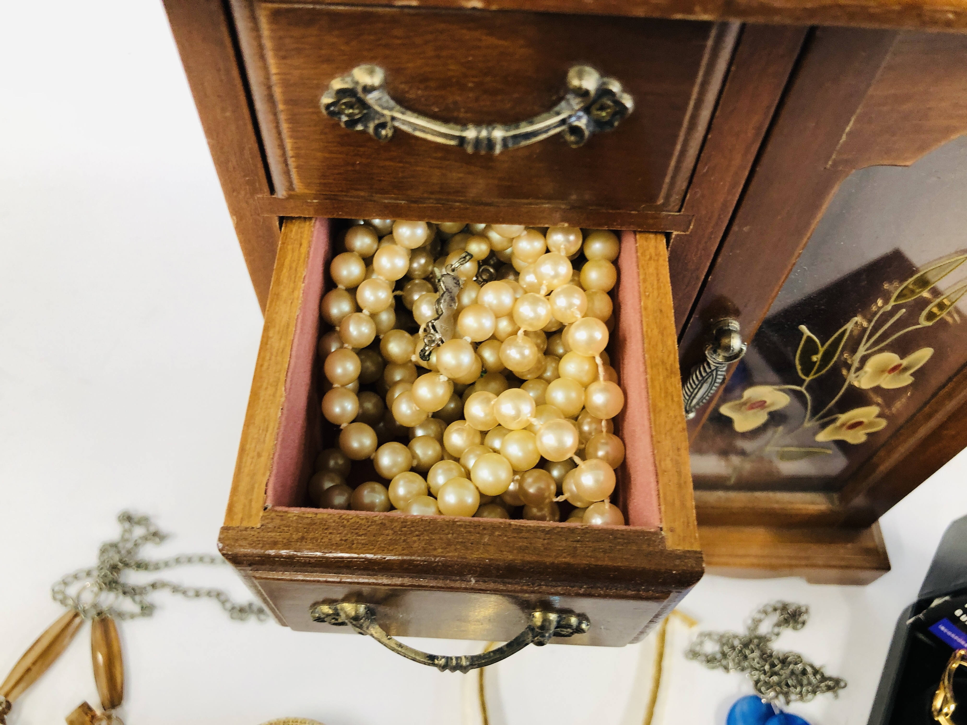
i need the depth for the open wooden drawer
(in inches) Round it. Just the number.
8
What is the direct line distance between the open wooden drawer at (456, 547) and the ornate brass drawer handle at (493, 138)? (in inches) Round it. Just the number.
3
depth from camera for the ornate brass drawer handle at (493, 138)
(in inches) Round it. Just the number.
8
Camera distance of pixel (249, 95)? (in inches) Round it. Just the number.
9
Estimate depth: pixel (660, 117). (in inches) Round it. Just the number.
9
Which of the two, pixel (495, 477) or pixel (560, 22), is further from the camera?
pixel (495, 477)
